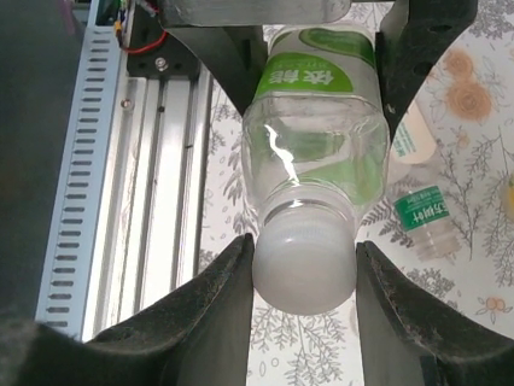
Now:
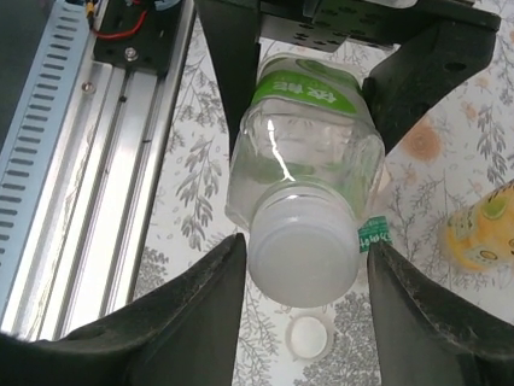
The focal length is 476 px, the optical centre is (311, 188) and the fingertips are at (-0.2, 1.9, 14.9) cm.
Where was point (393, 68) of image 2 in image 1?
[391, 28]
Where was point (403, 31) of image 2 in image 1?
out of view
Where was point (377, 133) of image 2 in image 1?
[377, 109]
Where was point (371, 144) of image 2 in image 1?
[371, 124]
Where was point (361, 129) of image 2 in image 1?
[358, 110]
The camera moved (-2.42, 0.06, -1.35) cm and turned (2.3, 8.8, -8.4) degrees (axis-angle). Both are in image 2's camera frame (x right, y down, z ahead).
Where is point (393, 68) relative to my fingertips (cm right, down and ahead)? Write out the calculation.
In image 1: (391, 28)
Lens distortion: small
Corrected for the turn = (391, 28) rotated by (-2.3, -8.8, 8.4) degrees = (337, 59)
Shift in x = 337 − 393 = -56 px
Pixels from centre = 337 − 311 = 26 px
Depth = (focal length × move right − pixels from centre × move ahead) ÷ shift = (476 × (-2.42) − 26 × (-1.35)) ÷ (-56) = (-1151.92 − (-35.1)) ÷ (-56) = -1116.82 ÷ (-56) = 19.9 cm
Right of the camera = (x − centre x) × depth ÷ focal length = (393 − 311) × 19.9 ÷ 476 = 3.4 cm
Down from the camera = (y − centre y) × depth ÷ focal length = (68 − 188) × 19.9 ÷ 476 = -5.0 cm
From the fingertips = (right, down, depth) − fingertips = (3.4, -5.0, 19.9) − (-0.2, 1.9, 14.9) = (3.6, -6.9, 5.0) cm
Is that point where the fingertips would close? no
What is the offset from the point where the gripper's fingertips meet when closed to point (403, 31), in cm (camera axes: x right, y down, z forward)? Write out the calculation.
In image 1: out of view, so can't triangulate
Depth ≈ 18.1 cm
Right of the camera = (x − centre x) × depth ÷ focal length = (403 − 311) × 18.1 ÷ 476 = 3.5 cm
Down from the camera = (y − centre y) × depth ÷ focal length = (31 − 188) × 18.1 ÷ 476 = -6.0 cm
From the fingertips = (right, down, depth) − fingertips = (3.5, -6.0, 18.1) − (-0.2, 1.9, 14.9) = (3.7, -7.9, 3.2) cm
Is that point where the fingertips would close? no
